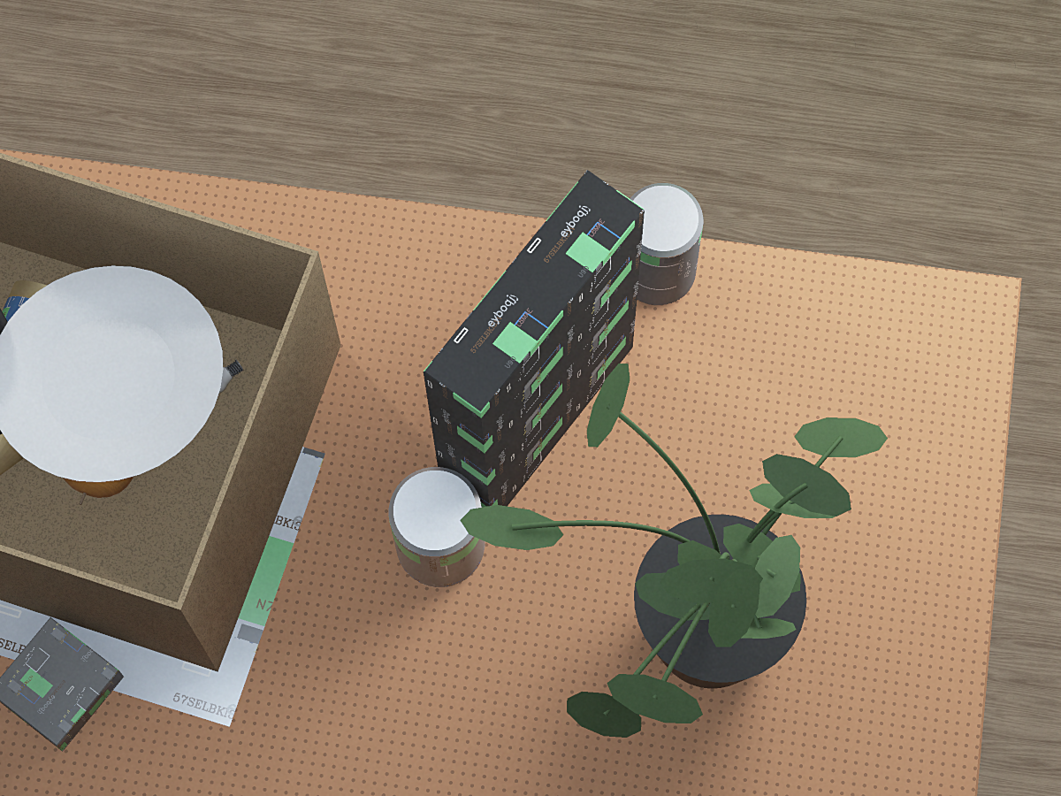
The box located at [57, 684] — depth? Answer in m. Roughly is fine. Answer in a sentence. It's 2.1 meters away.
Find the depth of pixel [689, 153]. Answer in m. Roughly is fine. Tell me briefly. Roughly 3.2 meters.
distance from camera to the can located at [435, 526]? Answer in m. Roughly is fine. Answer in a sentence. I'd say 2.0 meters.
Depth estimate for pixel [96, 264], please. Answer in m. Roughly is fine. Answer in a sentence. It's 2.2 meters away.
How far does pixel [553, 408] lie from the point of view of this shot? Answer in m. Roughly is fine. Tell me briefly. Roughly 2.1 meters from the viewpoint.
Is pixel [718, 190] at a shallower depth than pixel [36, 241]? no
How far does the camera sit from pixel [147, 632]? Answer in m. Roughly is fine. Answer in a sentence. It's roughly 2.0 meters from the lens.
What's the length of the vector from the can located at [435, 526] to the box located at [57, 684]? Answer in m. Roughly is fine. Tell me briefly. Roughly 0.3 meters.
